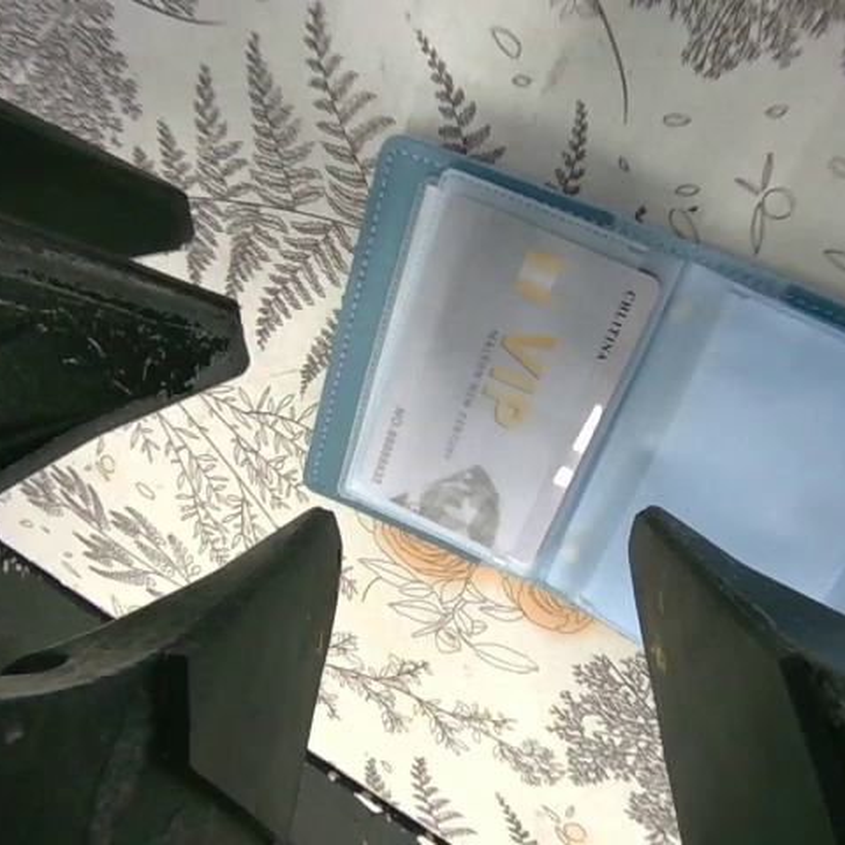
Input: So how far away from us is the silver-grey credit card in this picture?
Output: approximately 0.184 meters
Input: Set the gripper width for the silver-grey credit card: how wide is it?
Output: approximately 0.058 meters
